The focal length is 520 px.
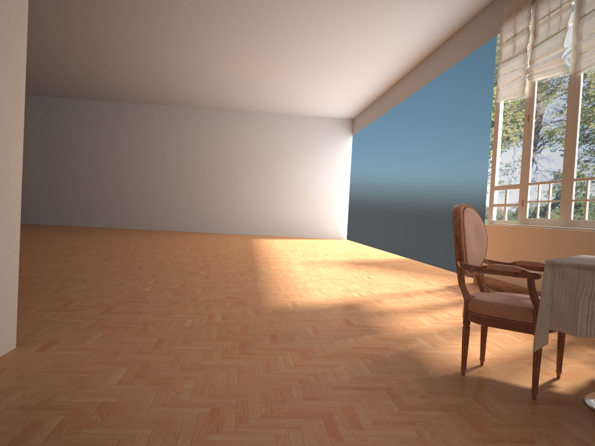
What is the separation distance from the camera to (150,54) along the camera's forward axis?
11.0 metres

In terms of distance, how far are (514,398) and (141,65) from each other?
11.5 m

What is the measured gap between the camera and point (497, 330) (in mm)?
3991

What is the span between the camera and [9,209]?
105 inches

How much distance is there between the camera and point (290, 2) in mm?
7804

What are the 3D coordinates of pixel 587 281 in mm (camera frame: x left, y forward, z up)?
(-1216, 2159, -218)

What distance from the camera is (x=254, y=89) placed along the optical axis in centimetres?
1363

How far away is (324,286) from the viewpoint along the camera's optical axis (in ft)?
19.4

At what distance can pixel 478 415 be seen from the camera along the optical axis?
221cm

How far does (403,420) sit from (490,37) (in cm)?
677

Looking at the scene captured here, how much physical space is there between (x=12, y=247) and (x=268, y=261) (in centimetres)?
585

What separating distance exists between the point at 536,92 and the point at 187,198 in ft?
40.7

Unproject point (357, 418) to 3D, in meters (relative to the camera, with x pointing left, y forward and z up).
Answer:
(-0.25, 2.10, -0.77)

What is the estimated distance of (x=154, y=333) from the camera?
331 centimetres

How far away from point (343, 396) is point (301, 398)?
196 mm

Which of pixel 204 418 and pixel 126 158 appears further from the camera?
pixel 126 158

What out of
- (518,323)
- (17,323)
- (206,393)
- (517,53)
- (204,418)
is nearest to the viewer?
(204,418)

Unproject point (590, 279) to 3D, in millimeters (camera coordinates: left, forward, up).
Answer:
(-1226, 2155, -208)

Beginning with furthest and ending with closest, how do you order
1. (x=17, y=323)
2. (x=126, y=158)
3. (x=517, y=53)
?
(x=126, y=158), (x=517, y=53), (x=17, y=323)

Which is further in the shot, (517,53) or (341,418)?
(517,53)

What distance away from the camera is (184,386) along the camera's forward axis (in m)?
2.37

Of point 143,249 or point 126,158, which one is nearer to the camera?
point 143,249

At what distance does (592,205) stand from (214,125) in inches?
526
